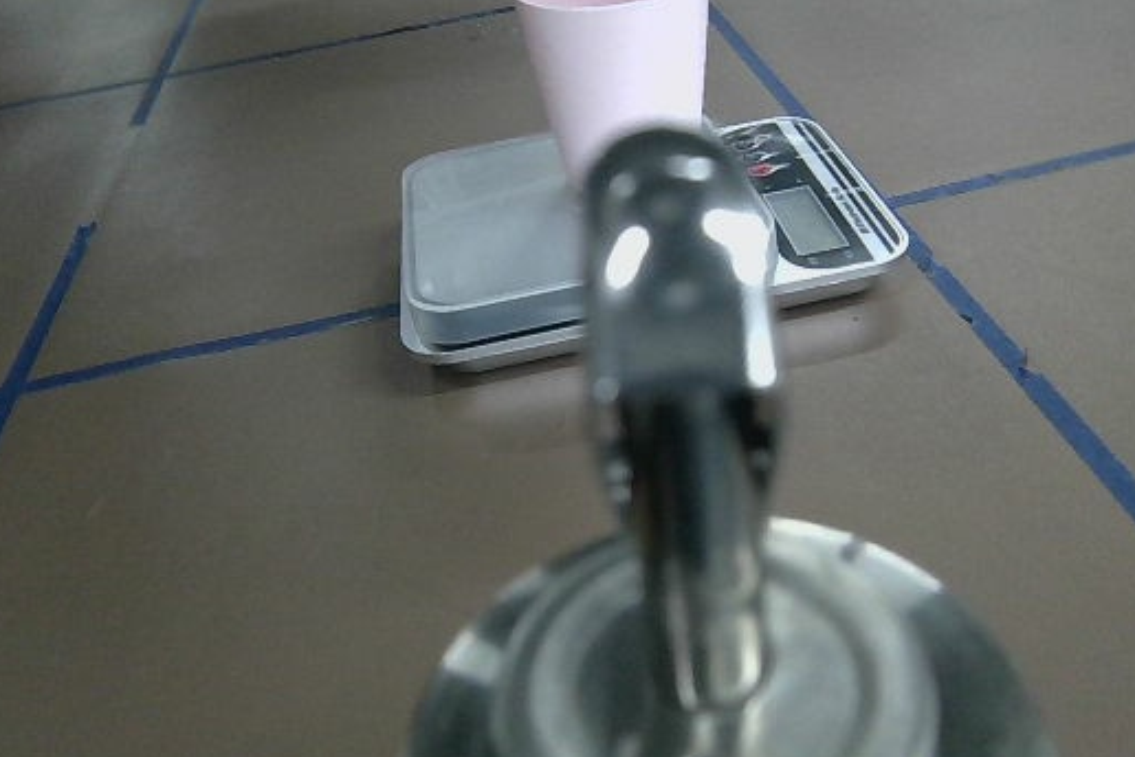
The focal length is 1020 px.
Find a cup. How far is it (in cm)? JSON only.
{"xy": [610, 16], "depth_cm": 36.2}
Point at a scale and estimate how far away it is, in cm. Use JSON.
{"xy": [493, 236], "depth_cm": 41.8}
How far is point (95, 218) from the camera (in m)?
0.579
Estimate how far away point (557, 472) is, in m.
0.357
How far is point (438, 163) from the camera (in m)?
0.478
